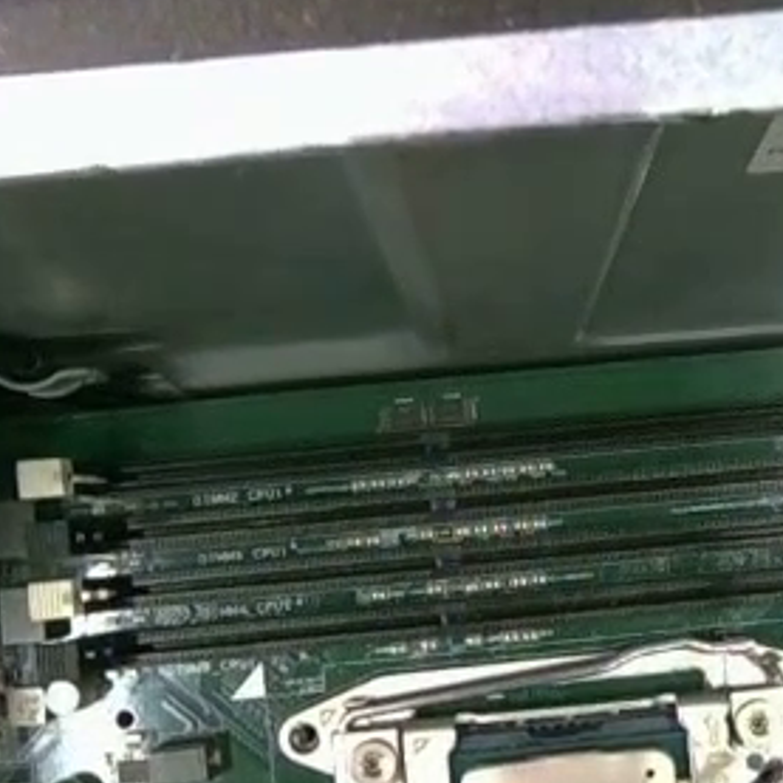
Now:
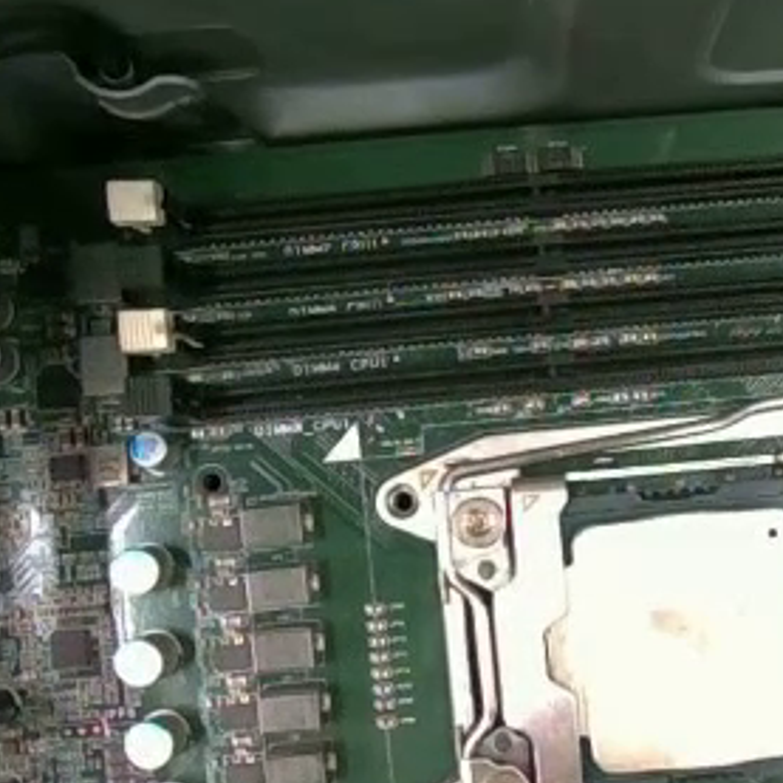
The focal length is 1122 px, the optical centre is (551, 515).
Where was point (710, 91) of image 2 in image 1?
[594, 350]
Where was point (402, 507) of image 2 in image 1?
[305, 742]
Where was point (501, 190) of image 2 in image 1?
[396, 448]
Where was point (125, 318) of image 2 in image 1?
[34, 588]
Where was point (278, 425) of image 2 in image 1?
[188, 665]
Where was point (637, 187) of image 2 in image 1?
[524, 444]
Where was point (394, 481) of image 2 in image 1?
[296, 719]
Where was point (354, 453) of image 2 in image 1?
[260, 691]
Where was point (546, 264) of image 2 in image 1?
[440, 513]
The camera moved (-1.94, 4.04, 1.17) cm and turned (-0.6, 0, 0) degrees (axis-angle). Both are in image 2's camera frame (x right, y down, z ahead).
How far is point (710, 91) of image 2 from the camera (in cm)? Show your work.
Same point in image 1: (594, 350)
Lens distortion: small
Corrected for the turn = (594, 350) rotated by (0.6, 0, 0) degrees = (594, 338)
Shift in y = 338 - 91 = 247 px
Pixels from centre = 338 - 515 = -177 px
Depth = (focal length × move down - pixels from centre × move ahead) / shift = (1122 × 4.04 - (-177) × 1.17) / 247 = (4532.88 - (-207.09)) / 247 = 4739.97 / 247 = 19.2 cm
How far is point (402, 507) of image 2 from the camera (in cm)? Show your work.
Same point in image 1: (305, 742)
Lens distortion: small
Corrected for the turn = (305, 742) rotated by (0.6, 0, 0) degrees = (306, 730)
Shift in y = 730 - 507 = 223 px
Pixels from centre = 730 - 515 = 215 px
Depth = (focal length × move down - pixels from centre × move ahead) / shift = (1122 × 4.04 - 215 × 1.17) / 223 = (4532.88 - 251.55) / 223 = 4281.33 / 223 = 19.2 cm
